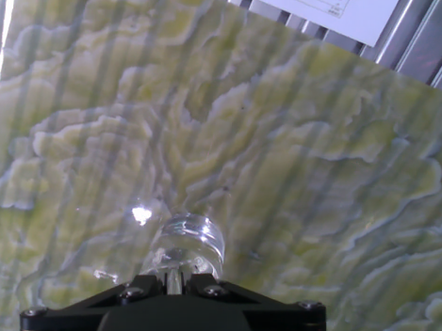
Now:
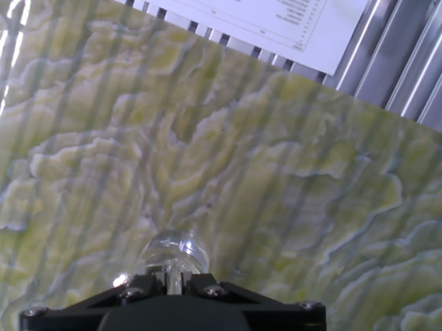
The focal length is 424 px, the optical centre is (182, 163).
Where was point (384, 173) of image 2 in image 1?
[423, 158]
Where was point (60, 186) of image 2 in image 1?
[66, 166]
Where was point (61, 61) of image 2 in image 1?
[58, 28]
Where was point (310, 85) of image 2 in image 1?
[346, 56]
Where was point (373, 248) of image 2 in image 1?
[403, 236]
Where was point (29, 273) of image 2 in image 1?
[40, 250]
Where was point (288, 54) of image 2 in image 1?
[322, 20]
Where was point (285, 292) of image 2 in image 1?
[304, 276]
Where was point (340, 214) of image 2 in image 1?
[370, 200]
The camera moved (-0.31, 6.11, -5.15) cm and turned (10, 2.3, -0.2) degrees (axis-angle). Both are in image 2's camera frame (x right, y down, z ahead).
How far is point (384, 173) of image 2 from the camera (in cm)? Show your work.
Same point in image 1: (423, 158)
Lens distortion: small
With the camera's turn undone = (423, 158) rotated by (-10, -2.3, 0.2) degrees = (404, 233)
Parallax in y = 233 - 173 = 60 px
Pixels from centre = 233 - 163 = 70 px
Depth = (focal length × move down - pixels from centre × move ahead) / parallax = (424 × 6.11 - 70 × (-5.15)) / 60 = (2590.64 - (-360.5)) / 60 = 2951.14 / 60 = 49.2 cm
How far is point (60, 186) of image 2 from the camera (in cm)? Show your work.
Same point in image 1: (66, 166)
Lens distortion: small
With the camera's turn undone = (66, 166) rotated by (-10, -2.3, 0.2) degrees = (45, 241)
Parallax in y = 241 - 186 = 55 px
Pixels from centre = 241 - 163 = 78 px
Depth = (focal length × move down - pixels from centre × move ahead) / parallax = (424 × 6.11 - 78 × (-5.15)) / 55 = (2590.64 - (-401.7)) / 55 = 2992.34 / 55 = 54.4 cm
